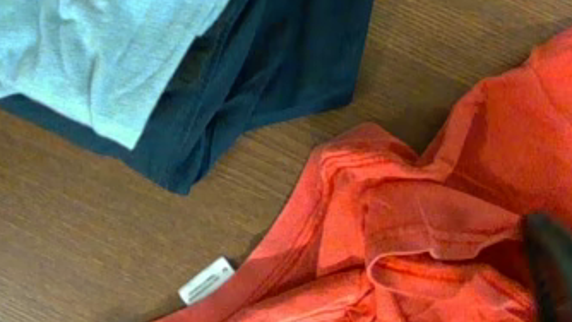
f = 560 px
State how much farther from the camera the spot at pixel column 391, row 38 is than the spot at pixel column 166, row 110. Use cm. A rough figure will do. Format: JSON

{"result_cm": 4}

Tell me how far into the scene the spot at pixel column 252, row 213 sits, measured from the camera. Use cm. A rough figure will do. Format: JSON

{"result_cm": 31}

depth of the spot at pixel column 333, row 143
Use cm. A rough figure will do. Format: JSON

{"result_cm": 30}

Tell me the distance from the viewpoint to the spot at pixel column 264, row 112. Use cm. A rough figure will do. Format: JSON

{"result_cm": 29}

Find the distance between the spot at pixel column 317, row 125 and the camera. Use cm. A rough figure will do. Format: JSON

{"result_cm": 31}

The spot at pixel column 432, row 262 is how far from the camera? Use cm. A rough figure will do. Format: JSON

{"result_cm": 28}

